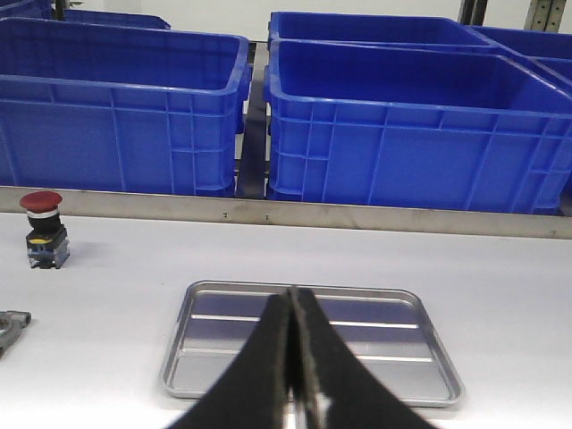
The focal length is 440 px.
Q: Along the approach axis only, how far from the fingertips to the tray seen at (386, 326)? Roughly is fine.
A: approx. 0.26 m
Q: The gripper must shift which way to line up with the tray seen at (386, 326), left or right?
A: right
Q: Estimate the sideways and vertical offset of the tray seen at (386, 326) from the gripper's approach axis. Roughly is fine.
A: right by 0.09 m / down by 0.19 m
